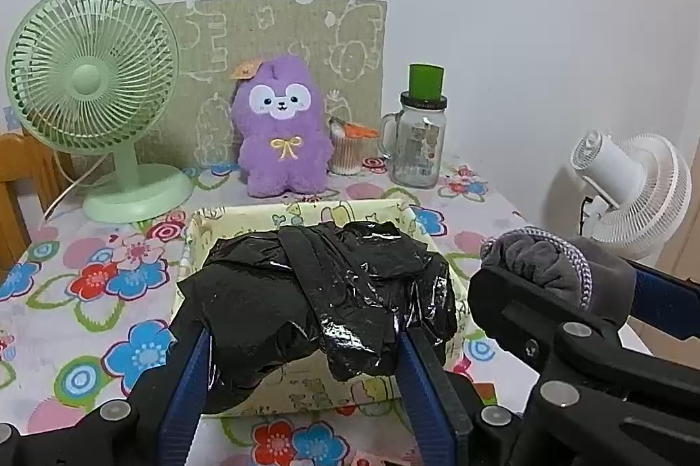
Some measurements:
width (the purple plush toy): 12.5 cm.
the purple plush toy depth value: 58.6 cm.
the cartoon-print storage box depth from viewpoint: 26.8 cm.
